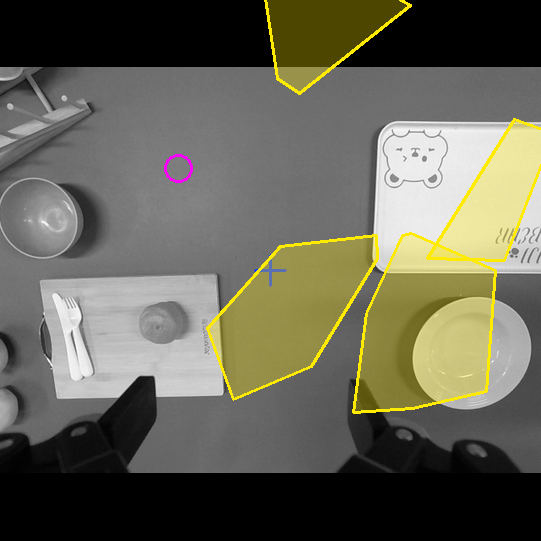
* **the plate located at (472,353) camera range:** 63.0 centimetres.
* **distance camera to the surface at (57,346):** 62.1 centimetres.
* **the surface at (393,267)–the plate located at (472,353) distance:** 23.3 centimetres.
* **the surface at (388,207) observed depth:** 59.3 centimetres.
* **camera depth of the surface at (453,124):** 57.1 centimetres.
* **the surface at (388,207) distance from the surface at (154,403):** 54.5 centimetres.
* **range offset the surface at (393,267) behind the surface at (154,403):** 45.5 centimetres.
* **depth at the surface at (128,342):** 62.0 centimetres.
